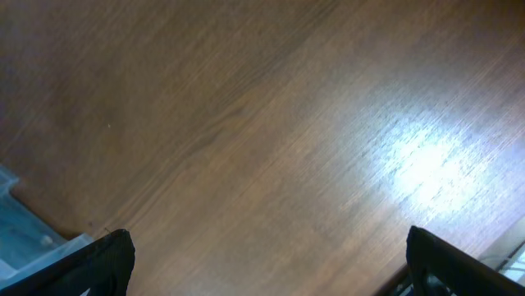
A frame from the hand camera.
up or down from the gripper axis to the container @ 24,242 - down
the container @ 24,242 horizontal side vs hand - left
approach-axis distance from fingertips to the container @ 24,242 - 16 cm
